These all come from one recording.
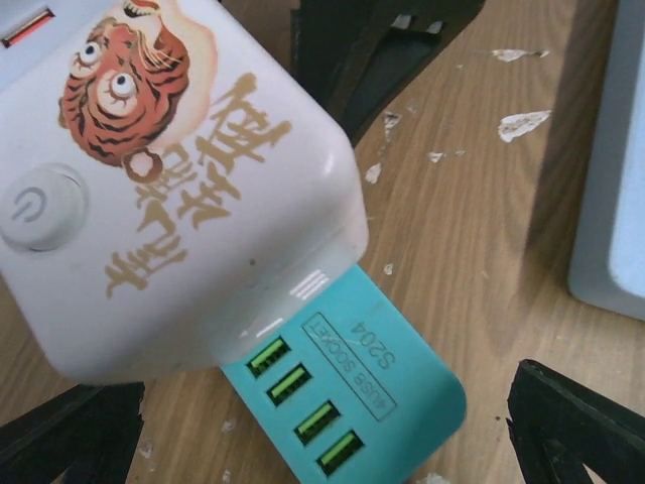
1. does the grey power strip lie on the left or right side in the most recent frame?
Right
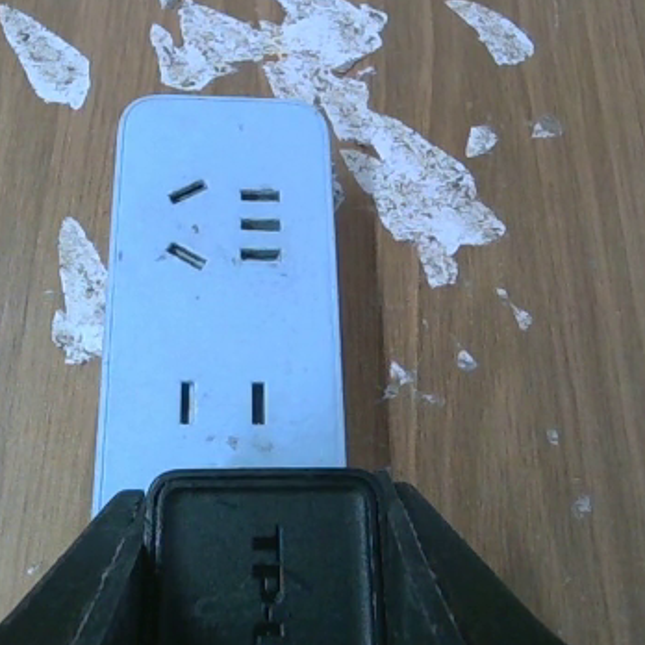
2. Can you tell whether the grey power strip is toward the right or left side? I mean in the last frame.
Left
